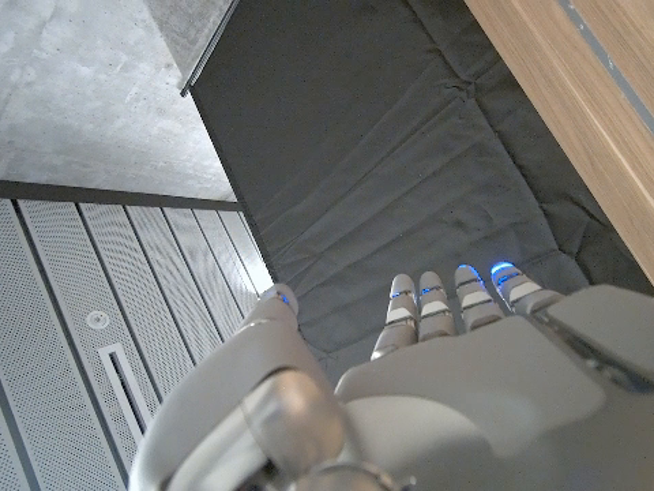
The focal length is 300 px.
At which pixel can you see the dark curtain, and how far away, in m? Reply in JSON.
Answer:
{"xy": [379, 179], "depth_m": 0.844}

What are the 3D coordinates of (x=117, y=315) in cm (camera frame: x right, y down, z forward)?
(-84.9, 26.9, 131.0)

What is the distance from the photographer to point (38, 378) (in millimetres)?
1035

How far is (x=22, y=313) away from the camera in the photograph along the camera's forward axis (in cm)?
109.1

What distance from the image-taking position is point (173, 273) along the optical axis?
160.5 cm

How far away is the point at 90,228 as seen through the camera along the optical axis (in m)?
1.406

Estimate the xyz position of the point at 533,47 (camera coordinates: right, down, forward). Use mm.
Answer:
(319, -280, 451)

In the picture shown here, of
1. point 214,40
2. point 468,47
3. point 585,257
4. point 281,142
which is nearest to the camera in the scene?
point 585,257

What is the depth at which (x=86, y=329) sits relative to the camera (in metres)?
1.201

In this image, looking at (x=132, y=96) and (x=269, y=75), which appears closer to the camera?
(x=269, y=75)

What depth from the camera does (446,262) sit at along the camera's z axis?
74.7cm

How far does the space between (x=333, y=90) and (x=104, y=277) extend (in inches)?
46.15

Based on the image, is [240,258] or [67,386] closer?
[67,386]

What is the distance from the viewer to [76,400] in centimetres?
107.5

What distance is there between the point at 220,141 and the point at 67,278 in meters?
0.758

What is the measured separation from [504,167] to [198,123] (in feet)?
4.445

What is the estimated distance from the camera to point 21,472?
0.903m

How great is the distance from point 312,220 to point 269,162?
9.94 inches
